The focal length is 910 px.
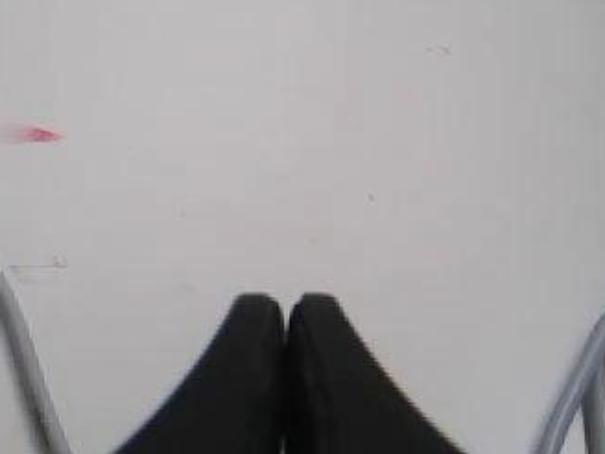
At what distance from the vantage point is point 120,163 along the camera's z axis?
453 millimetres

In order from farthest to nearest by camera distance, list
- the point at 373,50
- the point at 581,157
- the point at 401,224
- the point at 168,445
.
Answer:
1. the point at 373,50
2. the point at 581,157
3. the point at 401,224
4. the point at 168,445

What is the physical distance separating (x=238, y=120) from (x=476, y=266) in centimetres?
15.7

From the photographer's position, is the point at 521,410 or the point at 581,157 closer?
the point at 521,410

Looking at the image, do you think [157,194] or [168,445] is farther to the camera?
[157,194]

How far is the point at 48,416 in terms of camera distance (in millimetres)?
327

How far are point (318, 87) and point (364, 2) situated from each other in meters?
0.13

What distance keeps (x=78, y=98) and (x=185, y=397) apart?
0.43 m

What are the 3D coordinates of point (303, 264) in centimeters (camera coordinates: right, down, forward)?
(0.0, 1.7, 40.4)

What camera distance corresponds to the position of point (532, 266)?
1.371 feet

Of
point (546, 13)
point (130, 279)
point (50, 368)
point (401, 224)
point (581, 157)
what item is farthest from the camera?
point (546, 13)

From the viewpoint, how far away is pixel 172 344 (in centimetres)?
36.1

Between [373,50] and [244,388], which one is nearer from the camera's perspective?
[244,388]

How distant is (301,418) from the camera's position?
9.6 centimetres

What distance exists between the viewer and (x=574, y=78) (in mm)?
563

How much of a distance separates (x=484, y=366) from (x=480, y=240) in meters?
0.08

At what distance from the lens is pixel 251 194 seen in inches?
17.38

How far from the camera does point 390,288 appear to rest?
0.40 meters

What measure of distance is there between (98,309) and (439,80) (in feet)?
0.89

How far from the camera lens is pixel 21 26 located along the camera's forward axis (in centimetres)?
56.0

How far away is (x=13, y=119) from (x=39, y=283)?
0.13 metres

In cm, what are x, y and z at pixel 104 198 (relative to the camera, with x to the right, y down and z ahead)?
(-9.4, -1.4, 42.9)

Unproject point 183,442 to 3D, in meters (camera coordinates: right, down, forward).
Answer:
(-0.010, 0.019, 0.080)
